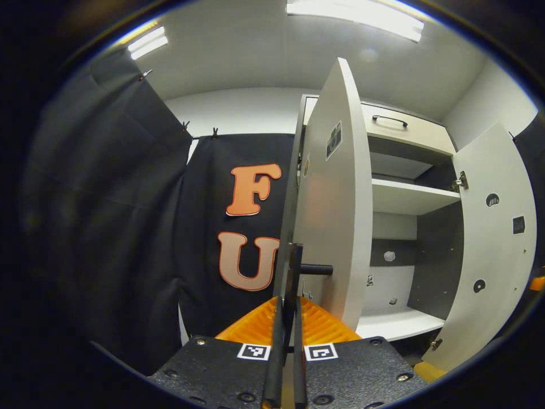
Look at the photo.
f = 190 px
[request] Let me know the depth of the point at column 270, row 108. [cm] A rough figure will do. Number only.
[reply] 156
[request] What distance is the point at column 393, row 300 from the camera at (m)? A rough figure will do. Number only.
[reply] 0.51
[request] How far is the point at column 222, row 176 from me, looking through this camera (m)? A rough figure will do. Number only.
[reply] 0.93
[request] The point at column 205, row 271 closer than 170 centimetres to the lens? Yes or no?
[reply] Yes.
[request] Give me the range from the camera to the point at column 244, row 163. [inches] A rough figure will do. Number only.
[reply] 37
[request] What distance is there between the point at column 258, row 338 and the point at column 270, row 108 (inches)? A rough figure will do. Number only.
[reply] 74
